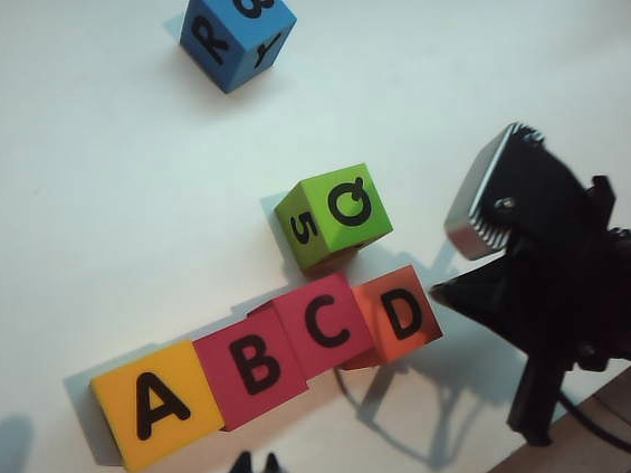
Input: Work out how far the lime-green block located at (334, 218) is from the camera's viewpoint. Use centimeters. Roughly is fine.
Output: Approx. 32 cm.
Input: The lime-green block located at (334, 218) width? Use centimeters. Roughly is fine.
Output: Approx. 5 cm.
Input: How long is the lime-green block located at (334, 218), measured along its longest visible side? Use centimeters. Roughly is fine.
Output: Approx. 7 cm.
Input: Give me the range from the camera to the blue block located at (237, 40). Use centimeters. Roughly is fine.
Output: Approx. 32 cm.
